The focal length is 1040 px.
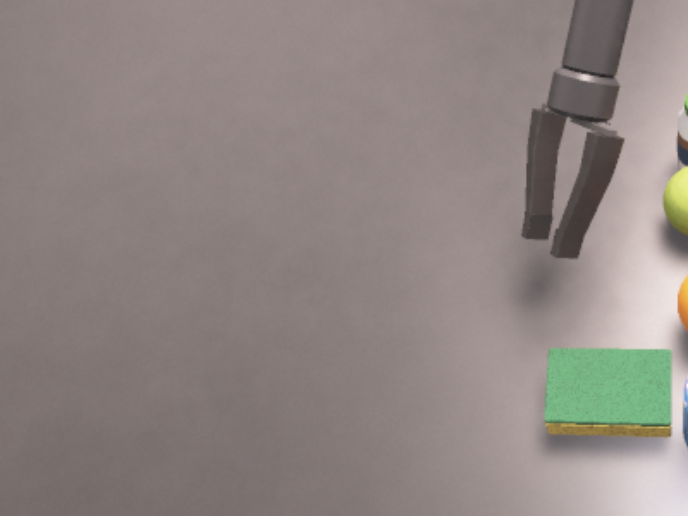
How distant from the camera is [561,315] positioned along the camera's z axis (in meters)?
0.969

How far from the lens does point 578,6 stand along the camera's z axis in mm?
844

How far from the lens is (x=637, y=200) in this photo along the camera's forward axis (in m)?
1.009

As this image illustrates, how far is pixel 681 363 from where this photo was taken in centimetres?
91.1
